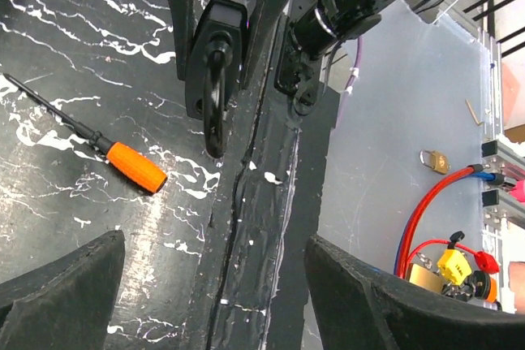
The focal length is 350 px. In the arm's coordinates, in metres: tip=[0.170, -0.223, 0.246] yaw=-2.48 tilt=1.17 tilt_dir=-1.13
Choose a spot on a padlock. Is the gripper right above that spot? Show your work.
Padlock: pixel (212, 81)
Going straight down, the gripper lands at: (112, 265)
Gap right in the image ≈ -0.011 m (measured in the arm's xy plane; from this camera angle, the point appears right of the landing spot)
Gap up in the image ≈ 0.061 m
Image right, in the arm's axes = (cos(yaw), sin(yaw)) = (cos(-2.48), sin(-2.48)) = (-0.789, -0.614)
Image up, in the arm's axes = (-sin(yaw), cos(yaw)) = (0.614, -0.789)
Move = gap right × image right + gap up × image up = -0.011 × (-0.789, -0.614) + 0.061 × (0.614, -0.789) = (0.046, -0.041) m
New position = tip + move = (0.170, -0.223) + (0.046, -0.041) = (0.216, -0.264) m
Length of the move = √(0.046² + (-0.041)²) = 0.062 m
Lined up (within 0.02 m)? 0.062 ≥ 0.02, so no
